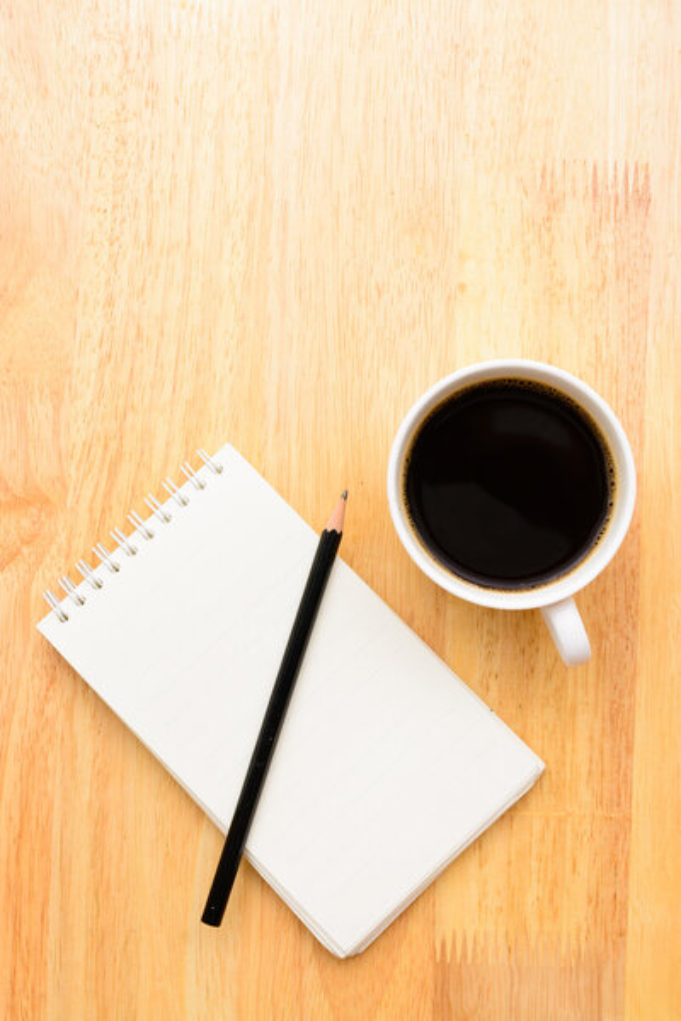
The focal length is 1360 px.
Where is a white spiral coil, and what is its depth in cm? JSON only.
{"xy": [126, 540], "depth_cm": 50.8}
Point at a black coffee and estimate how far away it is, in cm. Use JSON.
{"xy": [509, 484], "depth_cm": 49.0}
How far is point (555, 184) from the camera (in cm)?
51.4
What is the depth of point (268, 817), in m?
0.504
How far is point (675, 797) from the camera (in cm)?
51.1
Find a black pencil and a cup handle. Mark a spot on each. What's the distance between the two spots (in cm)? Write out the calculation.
Black pencil: at (273, 718), depth ≈ 50.0 cm
Cup handle: at (567, 632), depth ≈ 46.2 cm
Offset in the image plane ≈ 10.8 cm
Depth offset = 50.0 - 46.2 = 3.8 cm
Straight-line distance = √(offset in the image plane² + depth offset²) = √(10.8² + 3.8²) = 11.4 cm
